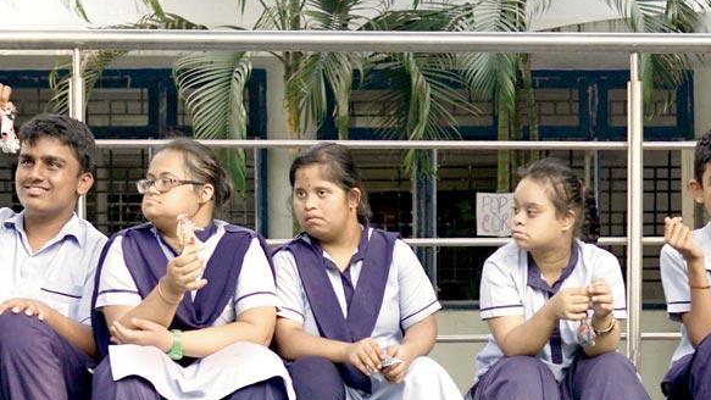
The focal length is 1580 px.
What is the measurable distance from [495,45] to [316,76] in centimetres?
412

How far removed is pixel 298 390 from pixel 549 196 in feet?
2.39

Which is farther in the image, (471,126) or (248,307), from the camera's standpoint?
(471,126)

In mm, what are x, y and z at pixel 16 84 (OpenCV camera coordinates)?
(-2038, -697, 9417)

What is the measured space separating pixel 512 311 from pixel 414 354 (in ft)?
0.81

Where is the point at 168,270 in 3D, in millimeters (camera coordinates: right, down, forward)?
(-376, 141, 3171)

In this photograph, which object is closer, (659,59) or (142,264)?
(142,264)

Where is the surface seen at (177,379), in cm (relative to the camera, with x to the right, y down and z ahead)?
(-37, 37, 323)

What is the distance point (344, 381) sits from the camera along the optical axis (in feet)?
11.1

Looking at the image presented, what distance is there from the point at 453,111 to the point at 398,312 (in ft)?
19.8

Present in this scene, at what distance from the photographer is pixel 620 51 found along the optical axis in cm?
404

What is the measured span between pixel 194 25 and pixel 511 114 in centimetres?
196

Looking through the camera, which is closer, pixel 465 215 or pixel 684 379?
pixel 684 379

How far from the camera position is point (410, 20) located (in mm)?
8490

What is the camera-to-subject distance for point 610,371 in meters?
3.39

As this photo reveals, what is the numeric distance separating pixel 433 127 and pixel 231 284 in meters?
5.12

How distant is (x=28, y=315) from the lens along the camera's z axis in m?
3.23

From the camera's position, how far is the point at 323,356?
333 cm

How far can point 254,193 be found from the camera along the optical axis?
9548 mm

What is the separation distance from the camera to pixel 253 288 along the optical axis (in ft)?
11.0

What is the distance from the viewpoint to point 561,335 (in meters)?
3.51
